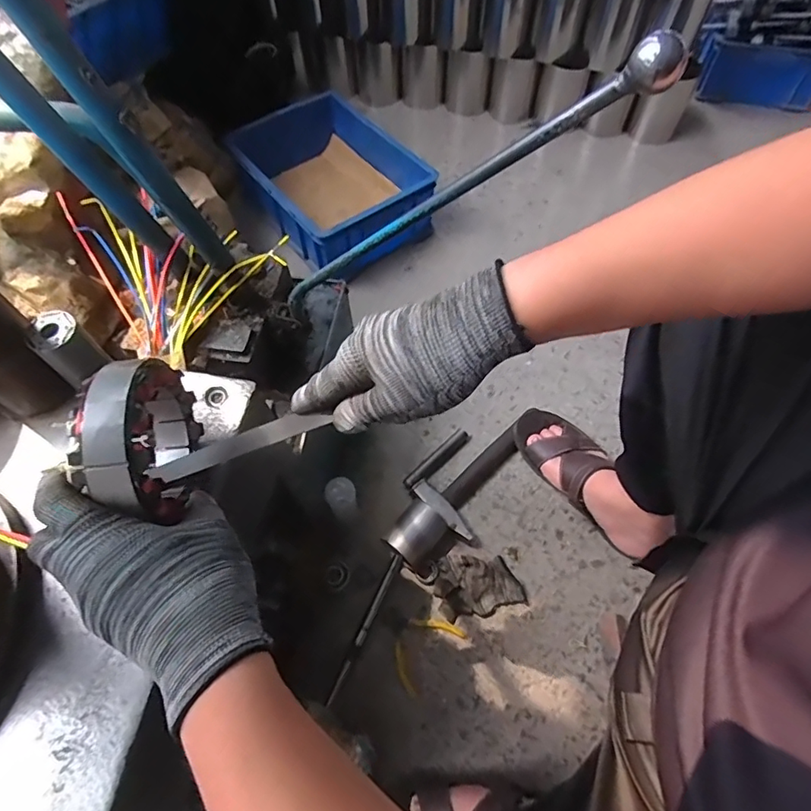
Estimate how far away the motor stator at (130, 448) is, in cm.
34.5
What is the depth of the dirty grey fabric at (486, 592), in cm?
77.4
